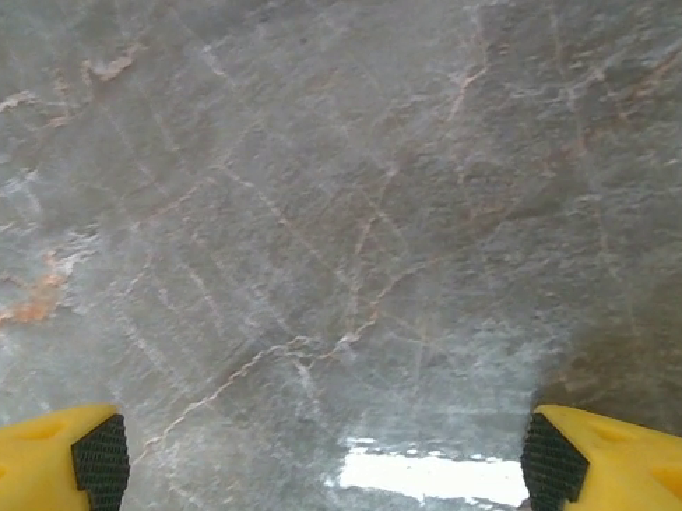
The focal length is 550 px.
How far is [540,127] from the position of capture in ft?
0.259

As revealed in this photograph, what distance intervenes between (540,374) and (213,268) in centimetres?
6.3

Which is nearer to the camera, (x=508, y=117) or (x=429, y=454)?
(x=508, y=117)

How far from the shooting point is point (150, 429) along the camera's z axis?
0.132 metres

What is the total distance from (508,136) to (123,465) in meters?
0.084

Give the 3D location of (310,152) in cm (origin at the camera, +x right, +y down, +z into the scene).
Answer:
(-0.5, -1.8, 9.3)

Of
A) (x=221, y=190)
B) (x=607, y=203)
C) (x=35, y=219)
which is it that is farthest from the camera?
(x=35, y=219)

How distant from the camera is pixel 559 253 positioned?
0.276 ft

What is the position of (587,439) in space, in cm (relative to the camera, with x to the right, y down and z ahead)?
(3.4, 2.5, 7.8)

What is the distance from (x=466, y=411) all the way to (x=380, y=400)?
0.052ft

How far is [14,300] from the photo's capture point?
0.445 ft

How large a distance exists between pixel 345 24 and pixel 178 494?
11.7 centimetres

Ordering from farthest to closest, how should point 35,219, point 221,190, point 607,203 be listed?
point 35,219, point 221,190, point 607,203

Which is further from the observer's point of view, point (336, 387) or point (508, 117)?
point (336, 387)

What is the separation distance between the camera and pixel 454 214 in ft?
0.288

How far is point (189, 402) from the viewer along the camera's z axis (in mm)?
124

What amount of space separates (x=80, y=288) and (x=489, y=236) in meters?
0.093

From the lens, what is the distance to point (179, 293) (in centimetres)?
11.4

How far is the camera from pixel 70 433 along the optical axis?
0.078m

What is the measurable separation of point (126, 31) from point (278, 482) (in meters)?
0.098

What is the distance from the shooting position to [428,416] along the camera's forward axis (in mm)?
102

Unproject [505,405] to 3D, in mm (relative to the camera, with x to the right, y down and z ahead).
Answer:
(28, 26, 96)
